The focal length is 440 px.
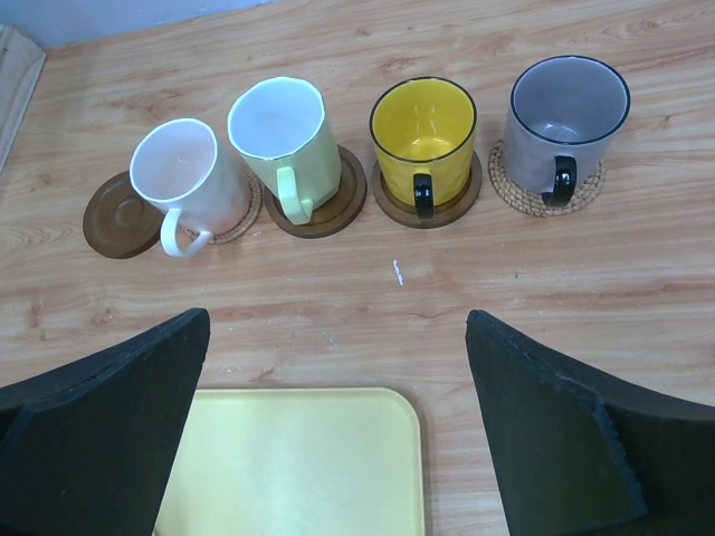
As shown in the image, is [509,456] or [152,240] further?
[152,240]

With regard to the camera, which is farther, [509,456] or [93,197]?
[93,197]

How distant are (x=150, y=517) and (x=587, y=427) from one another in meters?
0.10

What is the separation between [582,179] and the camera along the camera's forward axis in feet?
1.26

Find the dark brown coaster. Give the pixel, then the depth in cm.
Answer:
(115, 216), 49.5 cm

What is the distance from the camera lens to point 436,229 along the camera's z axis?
0.42 m

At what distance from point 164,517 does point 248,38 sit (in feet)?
1.82

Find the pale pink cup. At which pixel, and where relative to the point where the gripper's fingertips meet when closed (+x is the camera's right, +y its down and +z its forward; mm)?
(184, 176), offset (-171, -112, 303)

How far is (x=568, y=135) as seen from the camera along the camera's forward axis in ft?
1.35

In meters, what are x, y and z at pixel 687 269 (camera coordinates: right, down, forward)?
(0.285, 0.004, 0.367)

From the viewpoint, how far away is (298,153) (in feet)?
1.12

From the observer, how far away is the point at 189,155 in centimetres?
43.6

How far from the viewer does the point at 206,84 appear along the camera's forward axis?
55.3 centimetres

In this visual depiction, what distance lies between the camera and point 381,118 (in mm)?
380

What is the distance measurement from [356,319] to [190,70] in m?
0.41

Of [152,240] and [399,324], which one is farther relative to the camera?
[152,240]

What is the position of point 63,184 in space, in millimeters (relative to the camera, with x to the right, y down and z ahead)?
(-364, -100, 538)

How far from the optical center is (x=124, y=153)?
53.7 centimetres

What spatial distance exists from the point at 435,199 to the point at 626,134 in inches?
8.08
